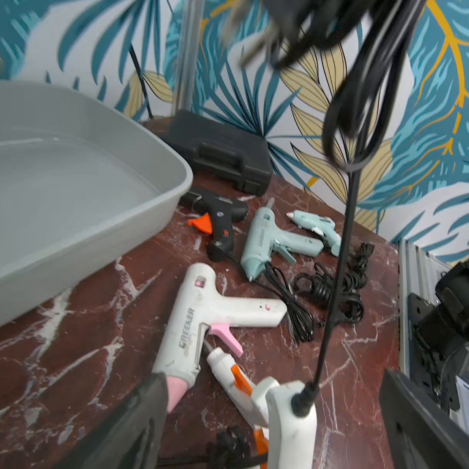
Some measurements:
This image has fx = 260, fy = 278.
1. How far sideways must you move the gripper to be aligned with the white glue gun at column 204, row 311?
7.9 centimetres left
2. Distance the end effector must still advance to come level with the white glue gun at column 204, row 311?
approx. 17.1 centimetres
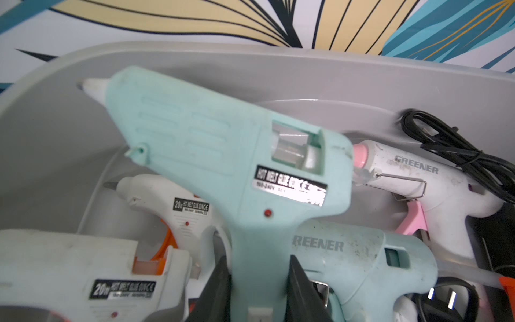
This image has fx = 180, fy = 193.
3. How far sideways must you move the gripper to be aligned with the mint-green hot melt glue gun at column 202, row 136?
1.9 centimetres left
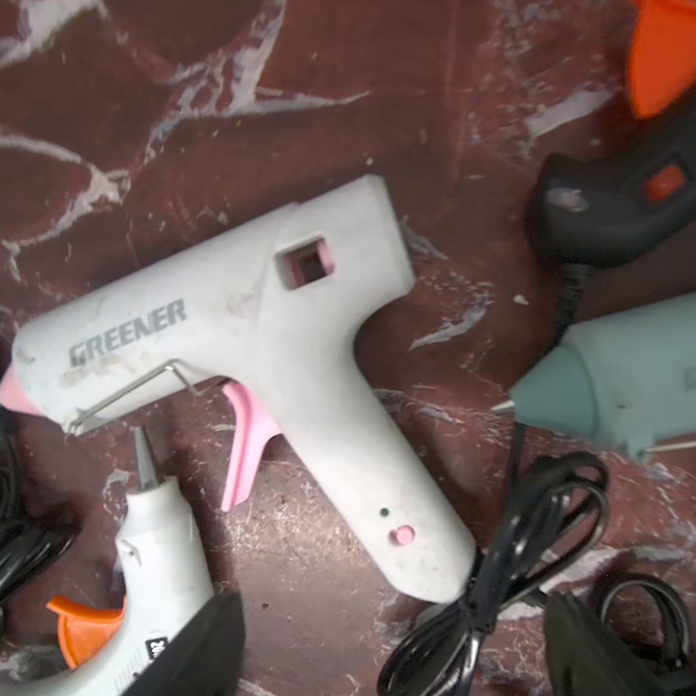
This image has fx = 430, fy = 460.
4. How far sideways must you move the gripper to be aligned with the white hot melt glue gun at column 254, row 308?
4.5 centimetres left
